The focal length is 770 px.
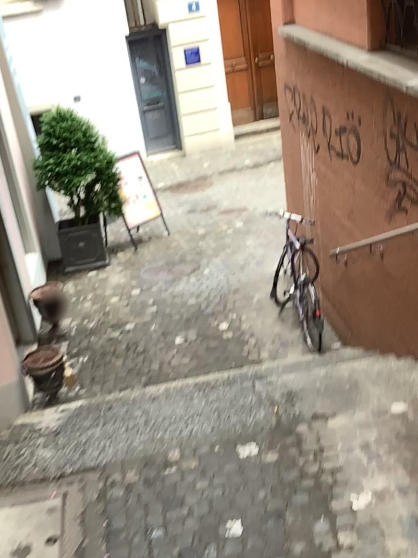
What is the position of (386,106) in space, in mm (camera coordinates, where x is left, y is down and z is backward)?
(-1073, -1038, -4734)

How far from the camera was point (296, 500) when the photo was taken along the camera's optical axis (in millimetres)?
3564

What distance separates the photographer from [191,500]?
3.70 meters

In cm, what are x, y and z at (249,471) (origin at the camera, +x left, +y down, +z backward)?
(-21, 97, -385)

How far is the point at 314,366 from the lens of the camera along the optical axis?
16.1 feet

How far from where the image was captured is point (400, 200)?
4.88 m

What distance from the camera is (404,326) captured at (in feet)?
15.5

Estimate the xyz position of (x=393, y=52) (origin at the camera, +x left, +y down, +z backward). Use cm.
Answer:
(-112, -136, -475)

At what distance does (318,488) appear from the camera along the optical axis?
142 inches

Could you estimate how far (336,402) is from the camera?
4353 millimetres

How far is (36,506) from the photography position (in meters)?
3.80

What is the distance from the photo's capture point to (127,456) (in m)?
4.12
